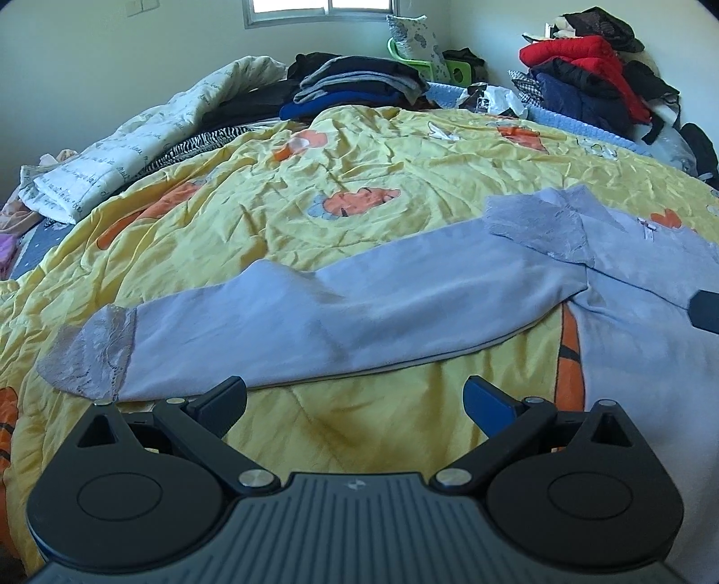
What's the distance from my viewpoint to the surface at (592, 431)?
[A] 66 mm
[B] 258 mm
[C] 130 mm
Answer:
A
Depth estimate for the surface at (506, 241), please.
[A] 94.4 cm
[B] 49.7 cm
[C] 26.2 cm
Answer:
C
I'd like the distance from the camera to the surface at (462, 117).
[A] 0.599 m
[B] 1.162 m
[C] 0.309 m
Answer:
A
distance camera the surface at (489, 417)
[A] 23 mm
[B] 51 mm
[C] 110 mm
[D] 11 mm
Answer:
C
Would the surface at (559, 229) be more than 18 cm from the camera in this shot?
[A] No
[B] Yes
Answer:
B
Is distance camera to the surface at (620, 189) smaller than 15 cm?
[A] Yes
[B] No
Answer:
B
